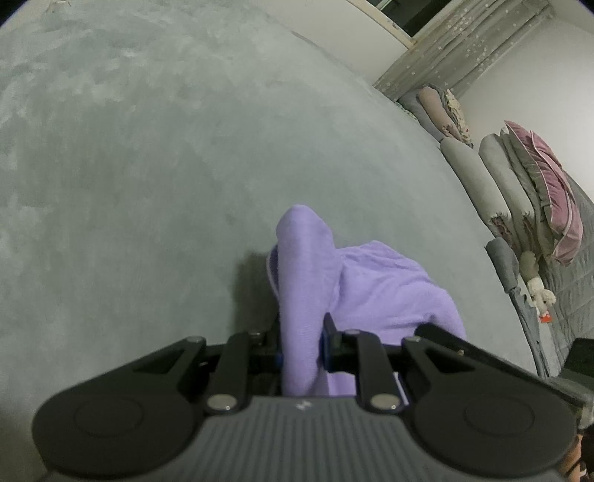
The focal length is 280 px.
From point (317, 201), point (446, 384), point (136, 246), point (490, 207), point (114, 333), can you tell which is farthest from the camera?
point (490, 207)

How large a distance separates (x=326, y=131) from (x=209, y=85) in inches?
6.81

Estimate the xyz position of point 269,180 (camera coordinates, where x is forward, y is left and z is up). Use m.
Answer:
(0.212, 0.028, 0.060)

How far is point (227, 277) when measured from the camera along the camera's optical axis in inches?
5.64

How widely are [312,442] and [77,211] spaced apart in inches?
5.61

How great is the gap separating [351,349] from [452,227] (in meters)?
0.510

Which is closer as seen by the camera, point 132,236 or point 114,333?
point 114,333

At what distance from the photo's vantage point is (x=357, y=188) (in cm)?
30.8

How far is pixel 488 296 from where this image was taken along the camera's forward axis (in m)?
0.459

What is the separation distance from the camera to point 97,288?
95mm

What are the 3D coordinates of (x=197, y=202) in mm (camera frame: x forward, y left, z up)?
(156, 65, 32)

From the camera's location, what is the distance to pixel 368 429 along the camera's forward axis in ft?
0.171

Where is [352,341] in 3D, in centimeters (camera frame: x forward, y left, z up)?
(10.4, -1.9, -3.4)

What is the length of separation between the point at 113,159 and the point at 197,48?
274 millimetres

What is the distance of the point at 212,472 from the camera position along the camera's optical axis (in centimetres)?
4.1

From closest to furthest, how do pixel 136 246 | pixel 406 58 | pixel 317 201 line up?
pixel 136 246
pixel 317 201
pixel 406 58

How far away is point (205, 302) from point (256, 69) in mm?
385

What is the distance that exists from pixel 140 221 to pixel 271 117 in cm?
21.1

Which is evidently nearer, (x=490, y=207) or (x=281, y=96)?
(x=281, y=96)

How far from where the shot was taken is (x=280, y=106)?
0.311 metres

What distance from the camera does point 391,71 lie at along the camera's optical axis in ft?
6.320

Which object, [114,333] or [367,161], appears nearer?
[114,333]

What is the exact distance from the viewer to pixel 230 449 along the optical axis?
1.87 inches
